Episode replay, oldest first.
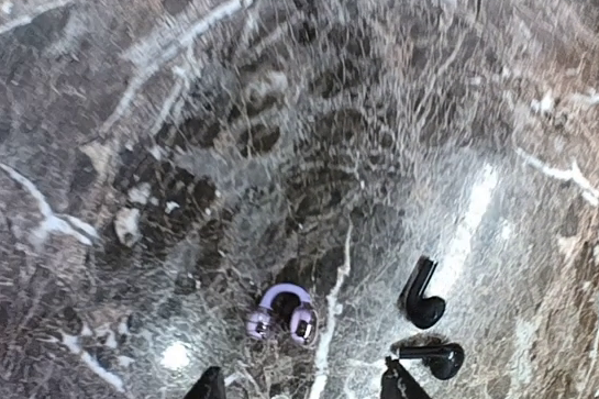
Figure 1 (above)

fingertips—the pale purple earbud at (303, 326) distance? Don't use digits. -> six centimetres
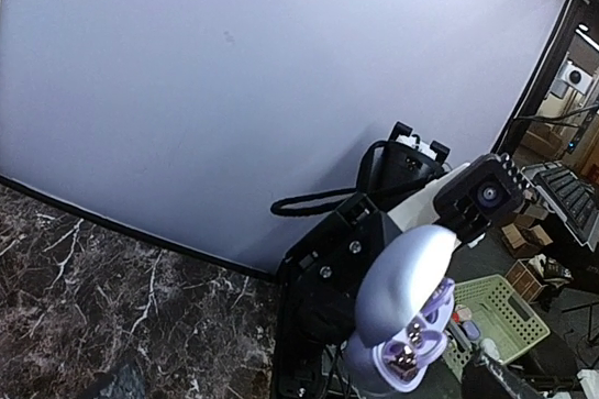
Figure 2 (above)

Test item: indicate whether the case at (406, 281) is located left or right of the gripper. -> right
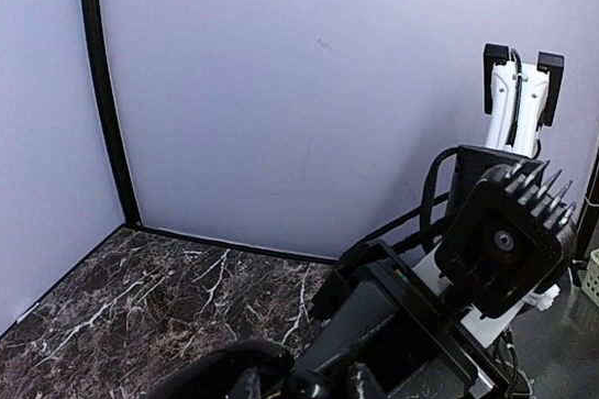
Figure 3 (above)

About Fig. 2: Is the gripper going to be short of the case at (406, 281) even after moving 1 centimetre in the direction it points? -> yep
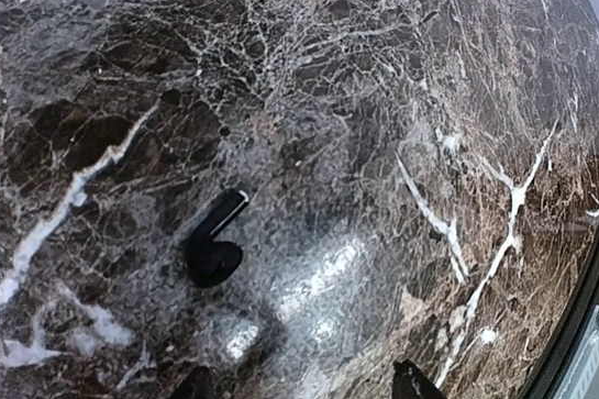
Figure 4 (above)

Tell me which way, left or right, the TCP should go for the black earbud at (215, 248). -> left
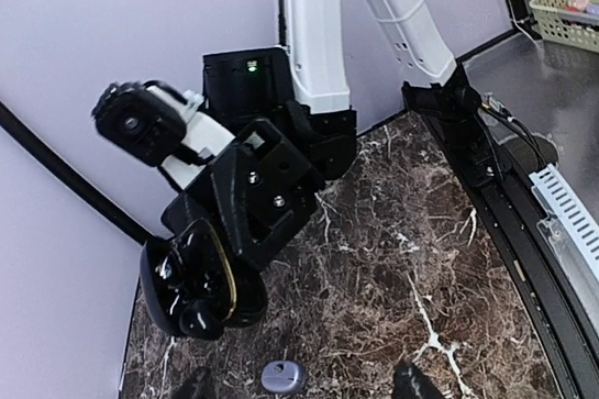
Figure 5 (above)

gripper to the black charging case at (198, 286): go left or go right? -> left
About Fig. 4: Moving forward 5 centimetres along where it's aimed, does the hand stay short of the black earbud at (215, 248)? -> nope
